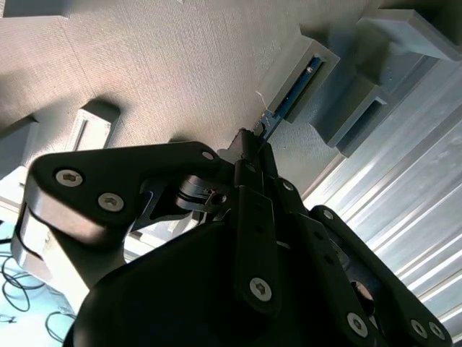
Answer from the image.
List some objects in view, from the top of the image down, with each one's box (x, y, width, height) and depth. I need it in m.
- gray plastic block: [358, 9, 104, 52]; 0.106 m
- gray plastic block: [257, 28, 82, 93]; 0.127 m
- gray plastic block: [312, 75, 80, 82]; 0.131 m
- gray plastic block: [66, 100, 55, 51]; 0.150 m
- gray plastic block: [0, 117, 38, 62]; 0.151 m
- black cable: [0, 252, 45, 60]; 1.315 m

